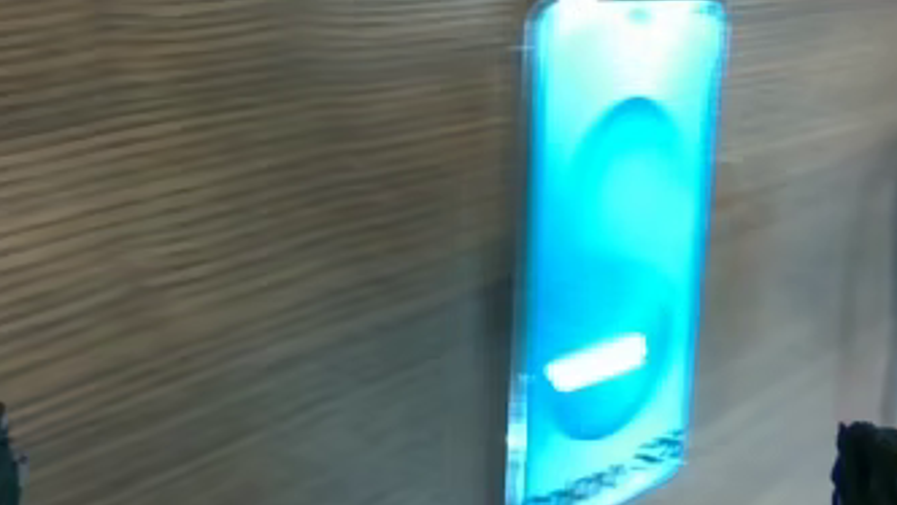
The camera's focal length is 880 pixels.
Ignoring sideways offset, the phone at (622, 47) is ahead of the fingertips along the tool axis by thirteen centimetres.
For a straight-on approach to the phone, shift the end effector four centimetres right and zero centimetres up.
